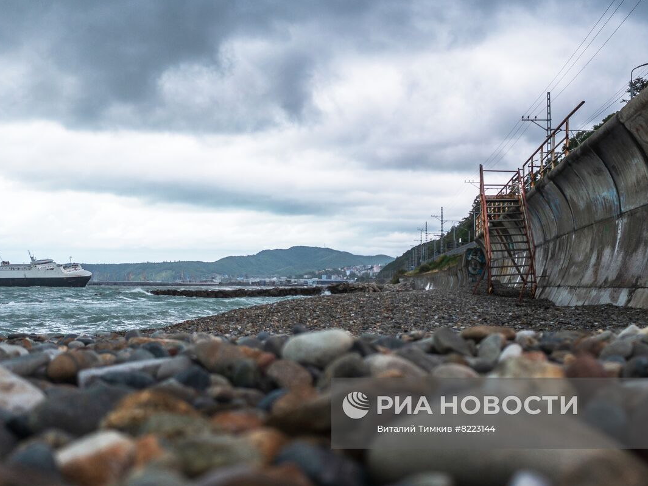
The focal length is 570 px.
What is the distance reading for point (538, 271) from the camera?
16090mm

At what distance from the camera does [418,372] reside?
2.48 m

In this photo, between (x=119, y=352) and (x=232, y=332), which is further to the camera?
(x=232, y=332)

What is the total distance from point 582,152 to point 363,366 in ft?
33.1

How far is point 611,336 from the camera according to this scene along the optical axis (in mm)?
3583

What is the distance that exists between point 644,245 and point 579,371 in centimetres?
765

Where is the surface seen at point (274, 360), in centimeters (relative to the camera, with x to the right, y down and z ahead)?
(-24, 56, 273)

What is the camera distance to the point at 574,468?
1.31m

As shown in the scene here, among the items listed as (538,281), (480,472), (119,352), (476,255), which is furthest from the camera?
(476,255)

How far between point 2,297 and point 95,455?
126 feet

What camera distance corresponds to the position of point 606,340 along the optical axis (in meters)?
3.41

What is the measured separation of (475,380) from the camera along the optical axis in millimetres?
2242

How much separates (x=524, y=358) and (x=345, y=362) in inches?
29.7

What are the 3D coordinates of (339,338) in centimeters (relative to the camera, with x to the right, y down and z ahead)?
(8, 48, 282)

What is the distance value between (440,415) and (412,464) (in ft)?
0.83

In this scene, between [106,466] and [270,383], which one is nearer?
[106,466]

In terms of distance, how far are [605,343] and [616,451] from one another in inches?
75.8

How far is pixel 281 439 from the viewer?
169 cm

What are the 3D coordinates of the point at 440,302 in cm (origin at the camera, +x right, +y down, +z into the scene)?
(281, 144, 1366)

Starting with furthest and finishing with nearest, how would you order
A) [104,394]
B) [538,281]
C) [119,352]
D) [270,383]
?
1. [538,281]
2. [119,352]
3. [270,383]
4. [104,394]

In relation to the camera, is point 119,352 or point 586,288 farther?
point 586,288

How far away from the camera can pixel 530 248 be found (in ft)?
47.6

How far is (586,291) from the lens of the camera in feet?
34.9
